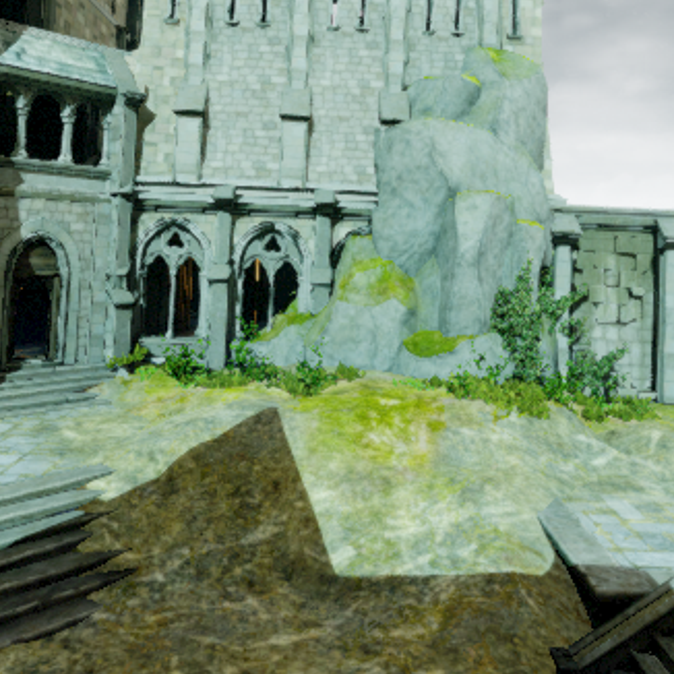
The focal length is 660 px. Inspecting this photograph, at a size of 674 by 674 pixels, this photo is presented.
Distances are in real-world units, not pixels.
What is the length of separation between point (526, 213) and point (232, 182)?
924cm

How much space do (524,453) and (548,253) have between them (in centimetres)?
779

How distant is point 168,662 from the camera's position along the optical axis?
9994 millimetres

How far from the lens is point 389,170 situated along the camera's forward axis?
66.2 feet

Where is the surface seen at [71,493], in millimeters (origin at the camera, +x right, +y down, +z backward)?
(-4937, 2752, -13088)

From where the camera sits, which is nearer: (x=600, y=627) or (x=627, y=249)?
(x=600, y=627)

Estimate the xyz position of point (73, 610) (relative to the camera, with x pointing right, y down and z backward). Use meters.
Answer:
(-3.93, 3.93, -10.84)

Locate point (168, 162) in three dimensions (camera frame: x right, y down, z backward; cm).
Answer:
(-548, -575, -2083)

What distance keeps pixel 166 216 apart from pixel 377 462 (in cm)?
1129

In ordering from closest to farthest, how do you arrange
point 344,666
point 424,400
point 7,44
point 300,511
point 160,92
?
point 344,666 → point 300,511 → point 424,400 → point 7,44 → point 160,92

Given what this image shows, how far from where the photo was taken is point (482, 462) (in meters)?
14.7

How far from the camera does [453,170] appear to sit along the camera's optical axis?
19160mm

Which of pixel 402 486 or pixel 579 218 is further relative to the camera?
pixel 579 218

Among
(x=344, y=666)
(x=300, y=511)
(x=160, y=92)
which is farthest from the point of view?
(x=160, y=92)

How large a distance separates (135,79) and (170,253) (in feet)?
19.3

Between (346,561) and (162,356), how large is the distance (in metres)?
11.7

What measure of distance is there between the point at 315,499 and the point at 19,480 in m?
5.60

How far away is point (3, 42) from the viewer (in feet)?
59.0

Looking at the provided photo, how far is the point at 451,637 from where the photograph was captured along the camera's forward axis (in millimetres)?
10352

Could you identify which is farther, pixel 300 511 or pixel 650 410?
pixel 650 410

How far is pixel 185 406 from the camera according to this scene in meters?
17.8

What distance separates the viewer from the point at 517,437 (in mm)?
15502

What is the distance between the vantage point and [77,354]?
2073 cm
